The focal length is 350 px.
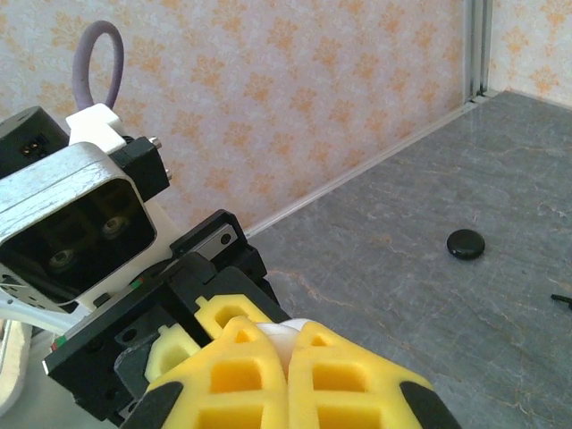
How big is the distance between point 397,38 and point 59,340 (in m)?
0.731

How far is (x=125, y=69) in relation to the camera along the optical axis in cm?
52.2

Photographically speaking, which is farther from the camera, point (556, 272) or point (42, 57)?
point (42, 57)

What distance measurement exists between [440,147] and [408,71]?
0.179m

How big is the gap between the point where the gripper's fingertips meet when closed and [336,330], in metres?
0.419

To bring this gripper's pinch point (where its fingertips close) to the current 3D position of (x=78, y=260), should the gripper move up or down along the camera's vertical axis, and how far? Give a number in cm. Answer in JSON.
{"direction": "up", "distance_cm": 1.9}

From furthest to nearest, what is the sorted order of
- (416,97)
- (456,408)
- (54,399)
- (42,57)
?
(416,97), (54,399), (42,57), (456,408)

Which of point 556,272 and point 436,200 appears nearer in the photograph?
point 556,272

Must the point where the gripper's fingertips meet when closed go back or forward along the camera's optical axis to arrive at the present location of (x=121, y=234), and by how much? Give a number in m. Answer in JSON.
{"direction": "forward", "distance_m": 0.025}

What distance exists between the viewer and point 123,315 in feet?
0.454

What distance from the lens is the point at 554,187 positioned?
531 millimetres

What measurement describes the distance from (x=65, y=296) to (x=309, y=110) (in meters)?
0.621

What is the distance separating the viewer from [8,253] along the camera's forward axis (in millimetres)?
93

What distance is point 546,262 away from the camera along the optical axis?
0.455 meters

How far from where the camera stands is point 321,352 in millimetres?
74

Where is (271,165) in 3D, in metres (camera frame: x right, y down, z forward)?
(-0.038, -0.094, 0.717)

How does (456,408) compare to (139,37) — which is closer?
(456,408)

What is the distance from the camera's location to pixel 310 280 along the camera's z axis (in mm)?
560

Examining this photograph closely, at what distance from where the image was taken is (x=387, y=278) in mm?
516

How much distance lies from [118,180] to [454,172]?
624mm

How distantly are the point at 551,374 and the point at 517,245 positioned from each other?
0.578 ft

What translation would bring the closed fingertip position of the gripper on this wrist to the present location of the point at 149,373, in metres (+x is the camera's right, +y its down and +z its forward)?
(-0.049, 0.021, 0.027)

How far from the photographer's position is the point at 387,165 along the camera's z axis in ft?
2.274

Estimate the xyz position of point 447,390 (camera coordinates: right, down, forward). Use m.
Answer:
(0.178, 0.202, 0.391)

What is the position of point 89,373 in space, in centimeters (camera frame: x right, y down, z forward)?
(-7.9, 6.4, 13.6)

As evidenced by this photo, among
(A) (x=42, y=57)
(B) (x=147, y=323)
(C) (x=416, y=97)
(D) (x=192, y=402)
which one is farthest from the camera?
(C) (x=416, y=97)

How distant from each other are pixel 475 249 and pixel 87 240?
0.495 metres
